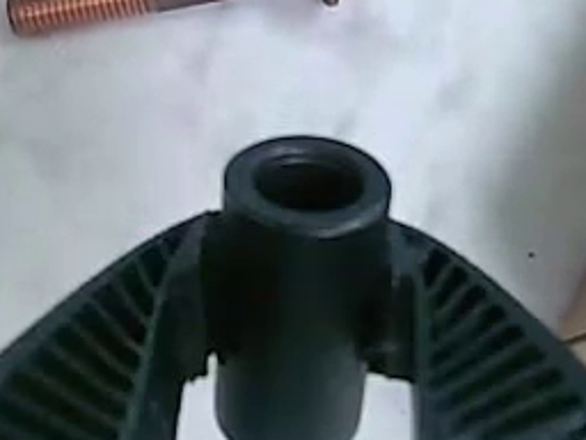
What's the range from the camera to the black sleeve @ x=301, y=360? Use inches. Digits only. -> 4.9
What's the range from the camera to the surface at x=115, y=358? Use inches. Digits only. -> 4.2
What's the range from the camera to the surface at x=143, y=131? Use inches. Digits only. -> 8.0
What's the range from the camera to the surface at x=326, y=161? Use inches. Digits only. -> 5.0
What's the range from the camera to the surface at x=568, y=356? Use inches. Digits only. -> 4.1
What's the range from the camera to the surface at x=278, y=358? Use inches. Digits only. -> 4.9
